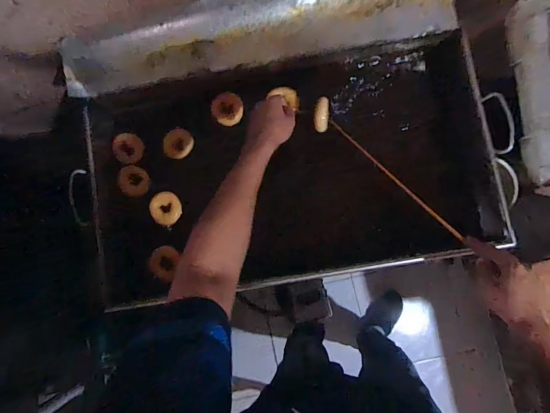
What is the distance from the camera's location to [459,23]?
72.7cm

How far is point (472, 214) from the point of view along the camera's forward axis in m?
0.797

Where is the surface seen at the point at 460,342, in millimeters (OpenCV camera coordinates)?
(804, 590, 1516)

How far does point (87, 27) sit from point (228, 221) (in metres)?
0.521

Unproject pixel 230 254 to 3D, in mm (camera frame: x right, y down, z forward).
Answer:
(-63, 68, 495)

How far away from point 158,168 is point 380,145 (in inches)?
21.97

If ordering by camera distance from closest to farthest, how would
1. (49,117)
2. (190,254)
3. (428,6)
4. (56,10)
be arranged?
(190,254), (56,10), (428,6), (49,117)

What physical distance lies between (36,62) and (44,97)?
0.302ft

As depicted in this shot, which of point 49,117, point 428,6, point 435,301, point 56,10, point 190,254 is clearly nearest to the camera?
point 190,254

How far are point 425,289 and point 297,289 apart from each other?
2.907ft

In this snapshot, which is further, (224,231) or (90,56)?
(90,56)

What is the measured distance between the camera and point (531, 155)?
792 millimetres

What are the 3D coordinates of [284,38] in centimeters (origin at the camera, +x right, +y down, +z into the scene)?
(2.2, -37.3, 77.7)

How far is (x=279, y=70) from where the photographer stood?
818mm

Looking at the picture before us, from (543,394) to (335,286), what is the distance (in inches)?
41.90

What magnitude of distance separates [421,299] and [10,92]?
161.9 cm

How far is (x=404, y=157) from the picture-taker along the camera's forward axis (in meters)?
0.856

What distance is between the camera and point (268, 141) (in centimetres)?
60.5

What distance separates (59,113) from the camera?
0.955 metres

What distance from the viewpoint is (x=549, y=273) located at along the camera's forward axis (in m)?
0.776

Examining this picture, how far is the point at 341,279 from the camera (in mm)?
1559

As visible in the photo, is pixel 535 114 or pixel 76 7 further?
pixel 535 114

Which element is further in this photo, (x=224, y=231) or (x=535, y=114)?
(x=535, y=114)
